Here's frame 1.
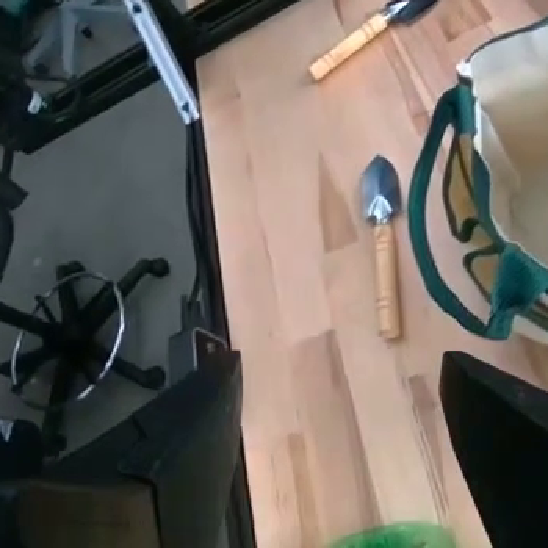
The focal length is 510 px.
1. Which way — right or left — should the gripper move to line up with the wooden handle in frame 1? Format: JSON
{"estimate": "right"}
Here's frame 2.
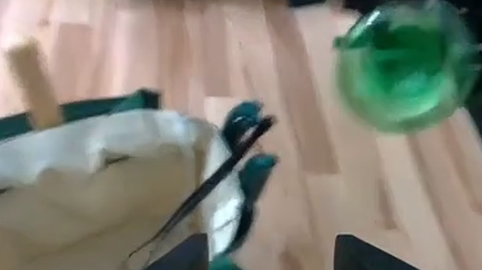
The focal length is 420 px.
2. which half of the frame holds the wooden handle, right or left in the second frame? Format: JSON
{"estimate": "left"}
